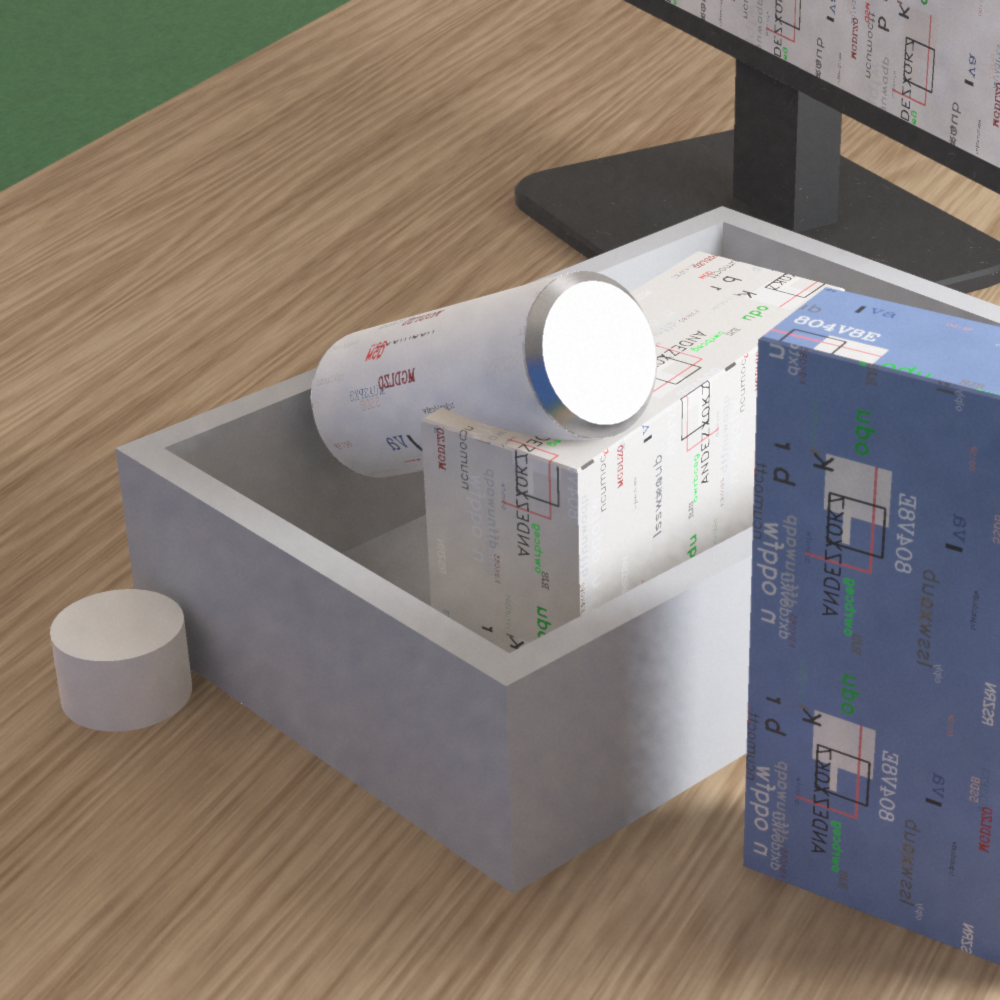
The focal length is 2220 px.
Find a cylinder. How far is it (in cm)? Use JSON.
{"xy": [121, 659], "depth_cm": 72.9}
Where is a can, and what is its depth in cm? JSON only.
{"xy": [489, 371], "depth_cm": 69.6}
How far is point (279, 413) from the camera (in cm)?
78.6
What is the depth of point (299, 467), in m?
0.802
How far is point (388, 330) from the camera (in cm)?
75.9
